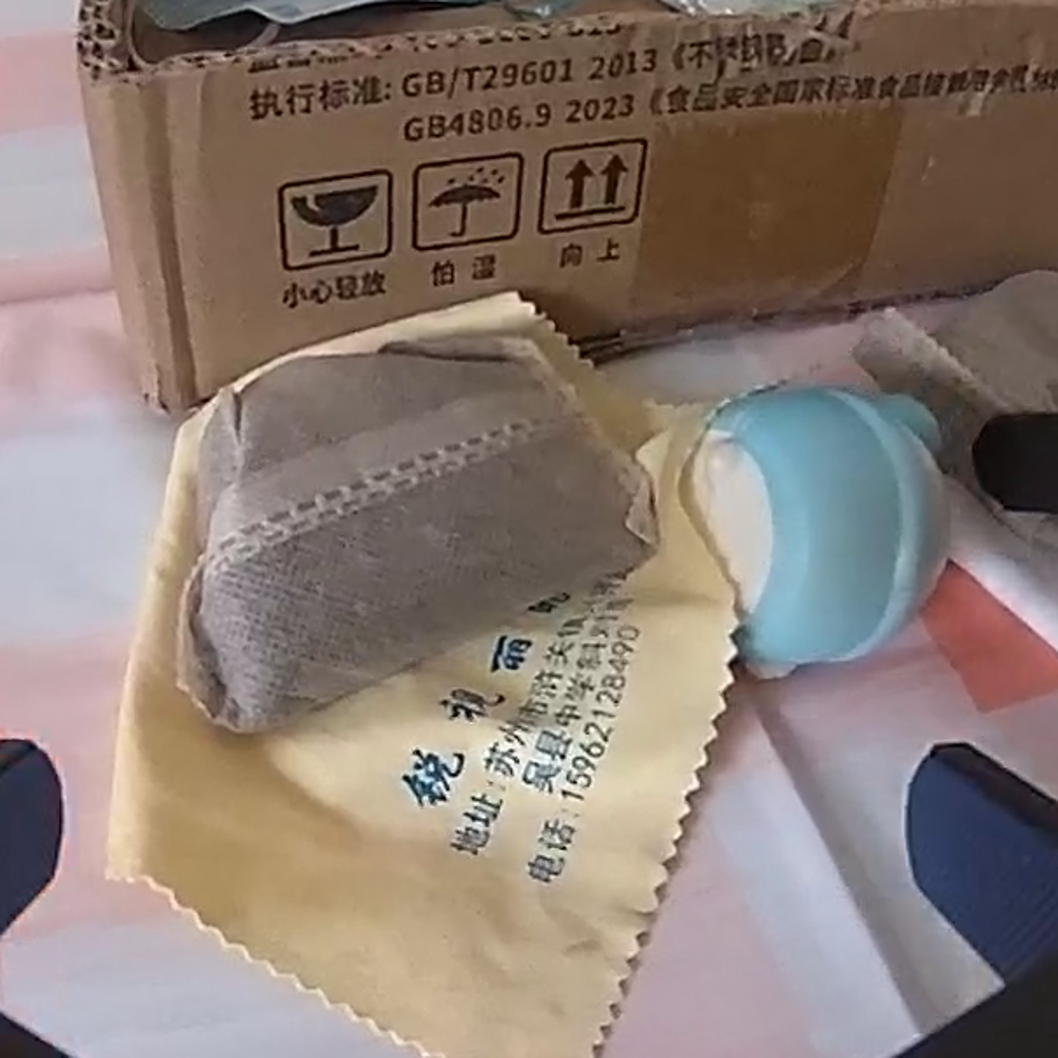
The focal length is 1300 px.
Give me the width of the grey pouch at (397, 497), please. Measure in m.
It measures about 0.055 m.
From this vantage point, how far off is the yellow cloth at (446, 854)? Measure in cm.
Its depth is about 19.3 cm.
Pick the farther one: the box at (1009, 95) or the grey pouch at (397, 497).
The box, it's more distant.
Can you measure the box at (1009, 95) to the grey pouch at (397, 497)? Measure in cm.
Estimated: 15.5 cm.
